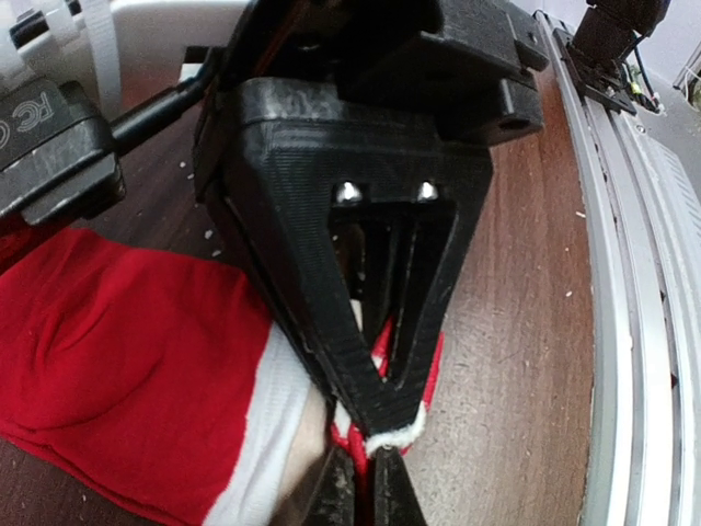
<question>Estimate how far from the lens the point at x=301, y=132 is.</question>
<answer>approx. 0.062 meters</answer>
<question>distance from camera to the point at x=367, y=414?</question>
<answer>approx. 0.087 meters</answer>
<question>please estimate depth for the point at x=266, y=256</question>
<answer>approx. 0.076 meters</answer>
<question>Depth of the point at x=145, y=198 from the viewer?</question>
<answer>approx. 0.140 meters</answer>
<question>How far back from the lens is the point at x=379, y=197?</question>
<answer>approx. 0.074 meters</answer>
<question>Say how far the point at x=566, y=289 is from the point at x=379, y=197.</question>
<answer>approx. 0.115 meters</answer>
